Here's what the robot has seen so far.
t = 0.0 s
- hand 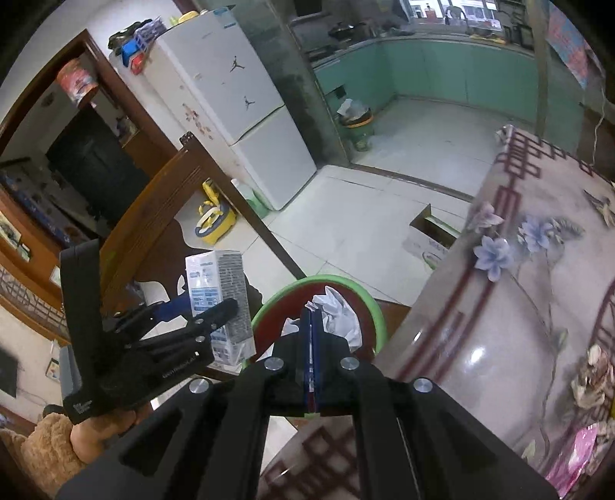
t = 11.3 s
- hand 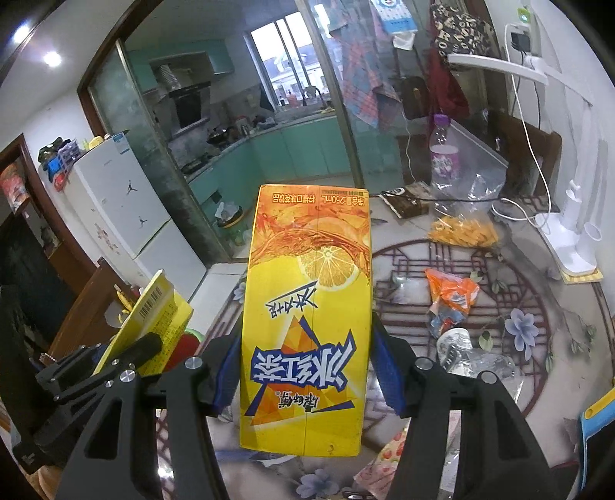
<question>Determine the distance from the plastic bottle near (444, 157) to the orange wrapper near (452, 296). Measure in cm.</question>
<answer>about 27.5 cm</answer>
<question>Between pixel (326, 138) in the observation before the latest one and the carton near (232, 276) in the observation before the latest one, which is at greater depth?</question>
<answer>pixel (326, 138) in the observation before the latest one</answer>
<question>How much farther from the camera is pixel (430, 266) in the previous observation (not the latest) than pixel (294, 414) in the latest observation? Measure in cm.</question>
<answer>91.0 cm</answer>
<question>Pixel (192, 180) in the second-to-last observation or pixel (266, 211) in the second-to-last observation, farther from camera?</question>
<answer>pixel (266, 211) in the second-to-last observation</answer>
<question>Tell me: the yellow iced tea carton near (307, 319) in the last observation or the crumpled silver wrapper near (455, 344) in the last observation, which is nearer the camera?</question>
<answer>the yellow iced tea carton</answer>
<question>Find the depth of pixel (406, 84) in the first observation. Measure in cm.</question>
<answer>about 184.4 cm</answer>
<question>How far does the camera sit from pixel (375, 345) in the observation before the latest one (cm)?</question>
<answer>about 31.0 cm</answer>
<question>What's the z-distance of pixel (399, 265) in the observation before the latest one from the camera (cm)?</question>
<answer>about 107.2 cm</answer>
